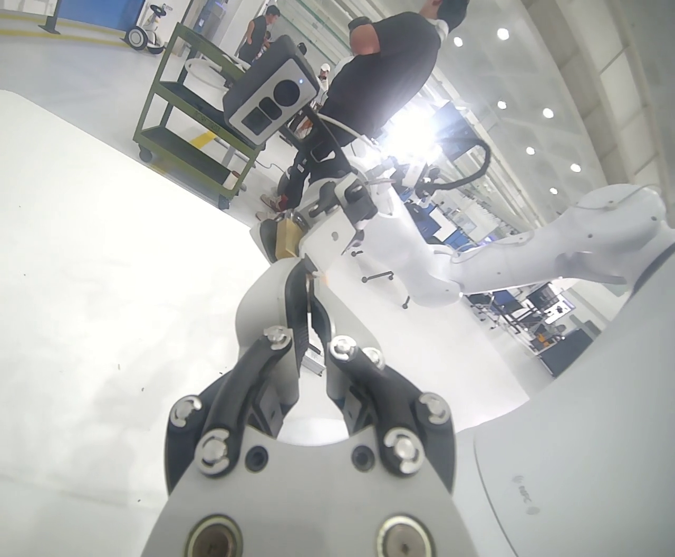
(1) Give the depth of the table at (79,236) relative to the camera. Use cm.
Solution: 31.9 cm
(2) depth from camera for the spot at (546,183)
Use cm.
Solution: 489.4 cm
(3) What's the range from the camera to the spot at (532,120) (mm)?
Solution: 4081 mm
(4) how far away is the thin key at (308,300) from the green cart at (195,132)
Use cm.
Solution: 282.0 cm
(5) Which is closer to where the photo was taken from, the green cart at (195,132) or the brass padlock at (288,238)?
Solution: the brass padlock
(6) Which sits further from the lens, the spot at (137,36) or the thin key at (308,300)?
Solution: the spot at (137,36)
